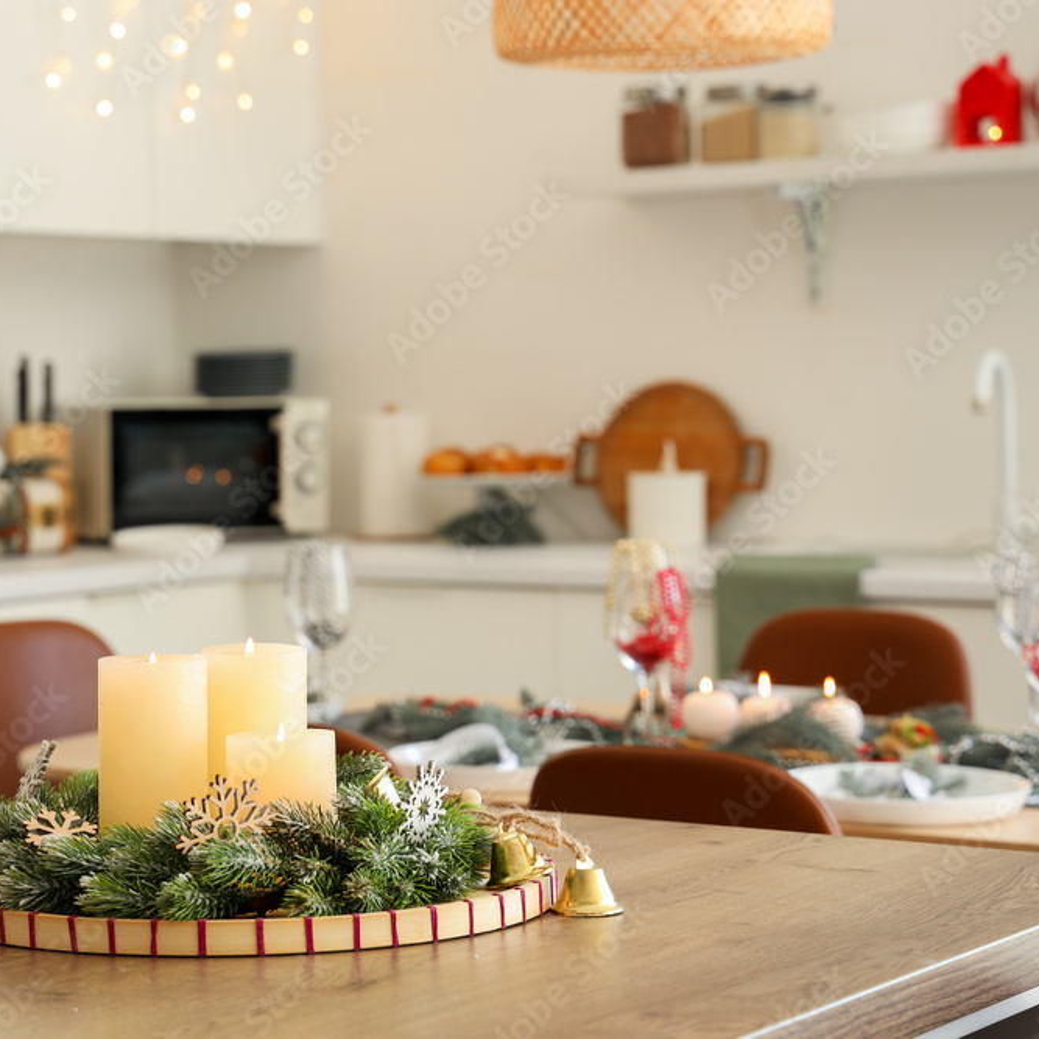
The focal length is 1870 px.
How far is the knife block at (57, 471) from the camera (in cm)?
403.5
